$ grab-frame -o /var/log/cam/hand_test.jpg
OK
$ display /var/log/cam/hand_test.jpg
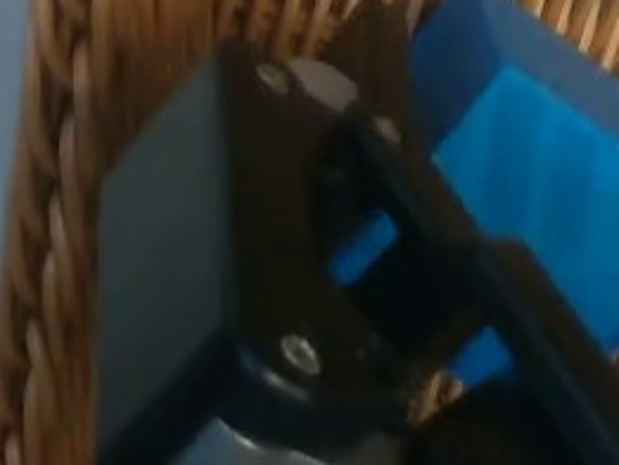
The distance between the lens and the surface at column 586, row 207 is 23.1 cm.
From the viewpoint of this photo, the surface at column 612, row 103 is 24.5 cm away.
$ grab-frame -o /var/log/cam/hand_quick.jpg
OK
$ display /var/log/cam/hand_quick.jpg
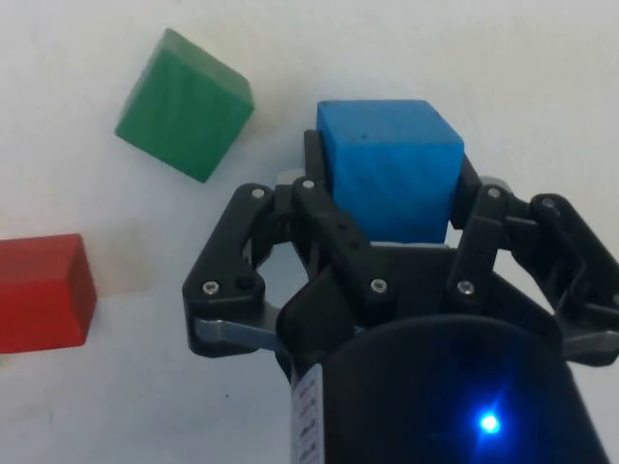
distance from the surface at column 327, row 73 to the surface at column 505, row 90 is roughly 10.9 cm
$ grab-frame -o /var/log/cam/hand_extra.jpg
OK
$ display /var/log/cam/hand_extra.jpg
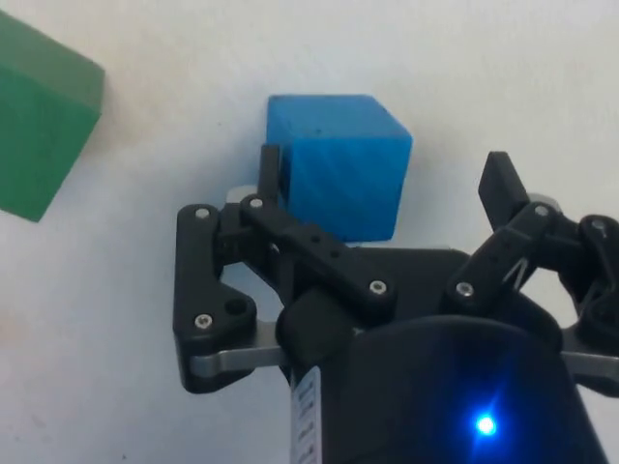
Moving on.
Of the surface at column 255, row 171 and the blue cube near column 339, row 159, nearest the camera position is the blue cube near column 339, row 159.
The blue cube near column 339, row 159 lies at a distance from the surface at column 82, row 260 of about 14.3 cm.
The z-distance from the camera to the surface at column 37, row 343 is 30.2 cm.
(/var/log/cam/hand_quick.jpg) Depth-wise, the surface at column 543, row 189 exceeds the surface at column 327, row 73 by 6.1 cm.
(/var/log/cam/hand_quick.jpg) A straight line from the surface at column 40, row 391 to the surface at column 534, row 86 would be 38.3 cm long.
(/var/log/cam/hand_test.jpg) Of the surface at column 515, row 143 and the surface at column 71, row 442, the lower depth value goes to the surface at column 515, row 143.
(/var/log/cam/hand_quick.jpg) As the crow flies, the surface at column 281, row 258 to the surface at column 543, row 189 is 18.0 cm.
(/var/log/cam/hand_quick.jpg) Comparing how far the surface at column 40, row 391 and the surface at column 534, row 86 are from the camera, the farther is the surface at column 40, row 391.
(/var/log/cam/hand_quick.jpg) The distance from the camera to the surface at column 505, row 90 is 35.4 cm.
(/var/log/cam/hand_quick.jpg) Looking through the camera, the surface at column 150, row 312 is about 39.6 cm away.
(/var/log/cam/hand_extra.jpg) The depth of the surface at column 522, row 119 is 30.1 cm.
